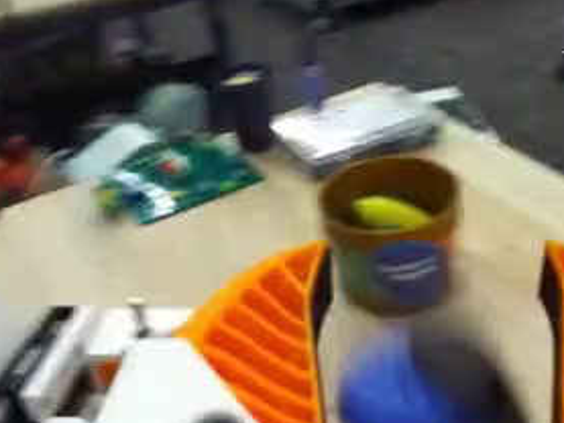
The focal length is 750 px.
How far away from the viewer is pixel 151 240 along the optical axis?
1.003 m

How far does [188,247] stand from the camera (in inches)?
38.37

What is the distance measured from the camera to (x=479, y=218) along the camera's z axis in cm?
95.3

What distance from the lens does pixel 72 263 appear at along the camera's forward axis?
98.2 centimetres

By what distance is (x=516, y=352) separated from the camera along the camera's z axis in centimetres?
72.8

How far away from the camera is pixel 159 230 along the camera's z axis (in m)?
1.020
